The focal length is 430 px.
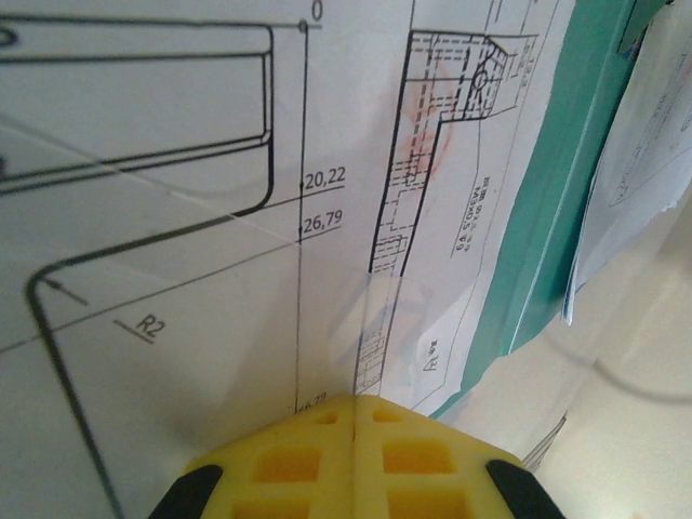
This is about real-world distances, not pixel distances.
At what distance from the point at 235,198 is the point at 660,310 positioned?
0.574m

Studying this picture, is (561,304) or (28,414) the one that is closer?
(28,414)

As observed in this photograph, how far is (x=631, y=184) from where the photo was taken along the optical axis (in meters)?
0.169

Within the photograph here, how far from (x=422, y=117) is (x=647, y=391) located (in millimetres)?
575

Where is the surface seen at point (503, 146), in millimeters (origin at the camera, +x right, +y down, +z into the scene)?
(32, -23, 87)

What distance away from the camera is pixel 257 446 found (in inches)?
2.77

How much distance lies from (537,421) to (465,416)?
220 millimetres

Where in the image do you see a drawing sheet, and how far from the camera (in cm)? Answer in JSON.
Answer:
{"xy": [196, 271], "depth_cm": 5.5}

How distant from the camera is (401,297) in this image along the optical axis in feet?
0.287

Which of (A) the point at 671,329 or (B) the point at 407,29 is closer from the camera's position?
(B) the point at 407,29

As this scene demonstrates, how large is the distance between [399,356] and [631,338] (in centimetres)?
52.4

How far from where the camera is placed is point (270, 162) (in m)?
0.053

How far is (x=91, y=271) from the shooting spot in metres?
0.046

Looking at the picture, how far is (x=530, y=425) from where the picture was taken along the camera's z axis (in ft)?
1.066

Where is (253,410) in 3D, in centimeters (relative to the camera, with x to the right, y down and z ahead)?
(-1.6, 2.7, 7.4)

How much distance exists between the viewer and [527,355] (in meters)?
0.197

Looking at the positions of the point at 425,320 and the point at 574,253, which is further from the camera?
the point at 574,253

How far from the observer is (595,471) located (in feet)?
1.752
